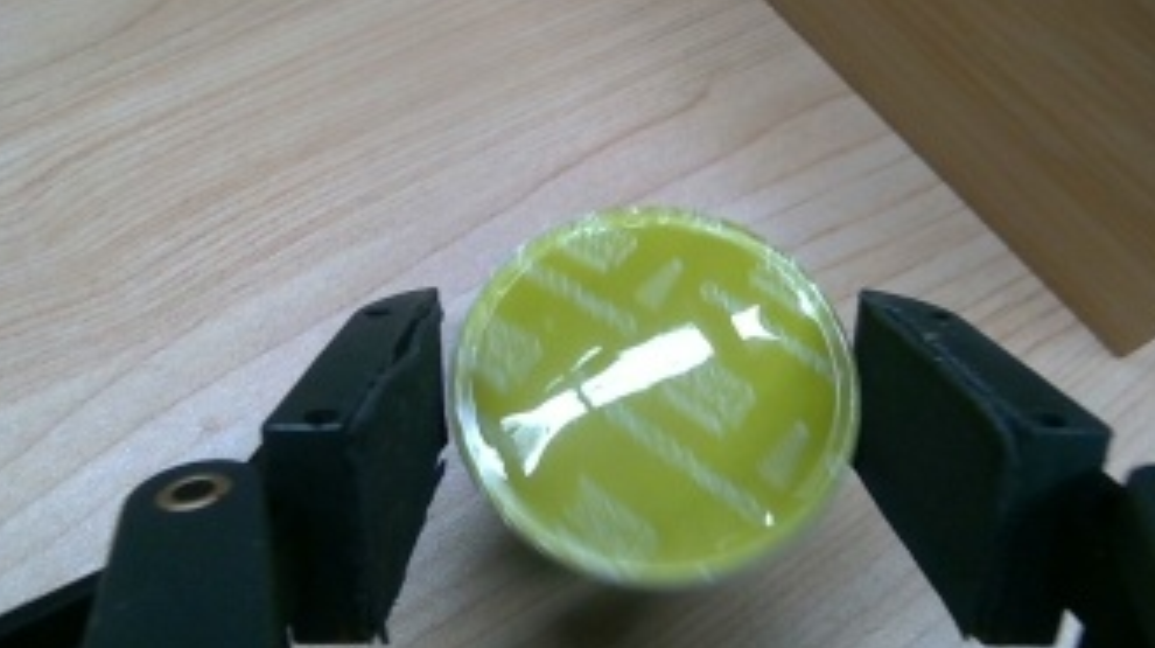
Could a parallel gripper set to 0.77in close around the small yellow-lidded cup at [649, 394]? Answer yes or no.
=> no
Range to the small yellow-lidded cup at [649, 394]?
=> The depth is 0.084m.
